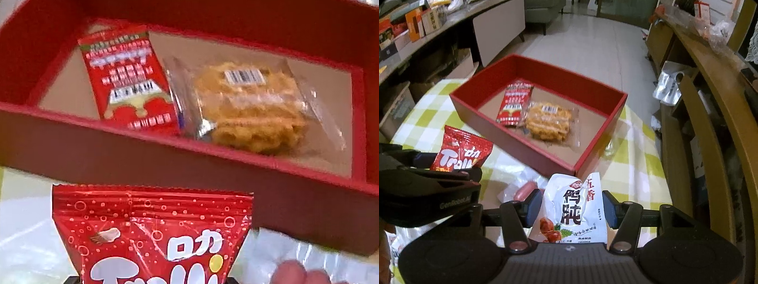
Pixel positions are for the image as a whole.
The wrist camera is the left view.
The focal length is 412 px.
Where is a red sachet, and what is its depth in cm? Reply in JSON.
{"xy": [132, 75], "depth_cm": 30.7}
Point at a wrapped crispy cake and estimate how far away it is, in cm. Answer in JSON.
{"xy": [252, 105], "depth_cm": 26.3}
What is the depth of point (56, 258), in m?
0.249
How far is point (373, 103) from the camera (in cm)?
28.0
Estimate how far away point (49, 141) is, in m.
0.237
